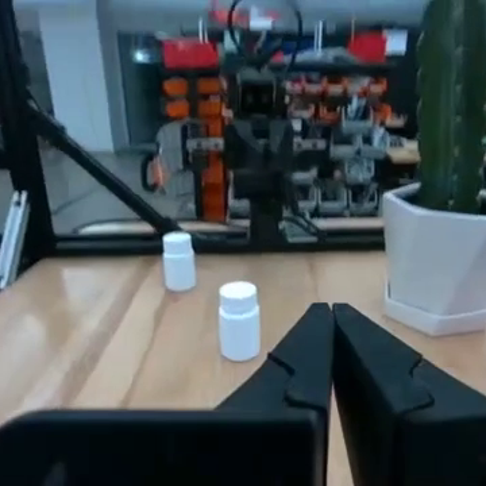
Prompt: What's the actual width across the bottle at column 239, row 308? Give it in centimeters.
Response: ~3.9 centimeters

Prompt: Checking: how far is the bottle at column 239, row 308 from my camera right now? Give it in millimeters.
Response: ~411 millimeters

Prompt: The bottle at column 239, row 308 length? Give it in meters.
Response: ~0.077 meters

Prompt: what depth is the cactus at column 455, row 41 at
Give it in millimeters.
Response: ~400 millimeters

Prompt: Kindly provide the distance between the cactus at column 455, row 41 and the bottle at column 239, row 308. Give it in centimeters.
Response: ~31.7 centimeters

